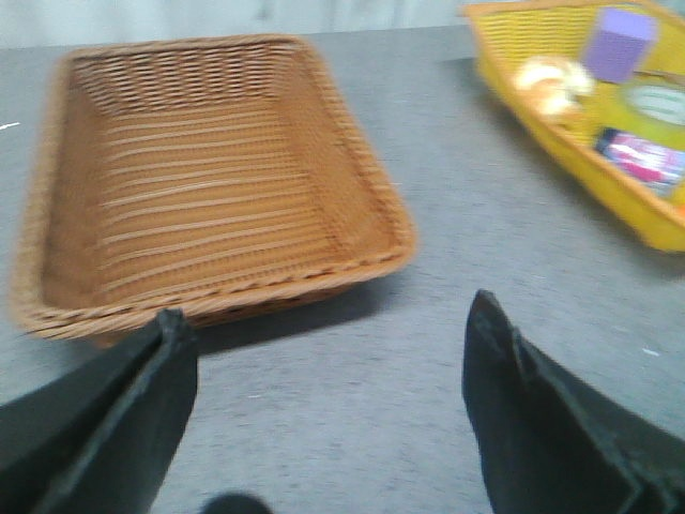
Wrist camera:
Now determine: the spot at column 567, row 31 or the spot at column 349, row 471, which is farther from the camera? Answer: the spot at column 567, row 31
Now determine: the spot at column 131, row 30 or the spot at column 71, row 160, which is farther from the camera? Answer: the spot at column 131, row 30
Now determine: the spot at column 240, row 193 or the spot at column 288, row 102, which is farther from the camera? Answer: the spot at column 288, row 102
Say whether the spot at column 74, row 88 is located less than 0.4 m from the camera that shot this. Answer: no
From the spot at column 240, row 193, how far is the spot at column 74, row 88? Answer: 0.185 m
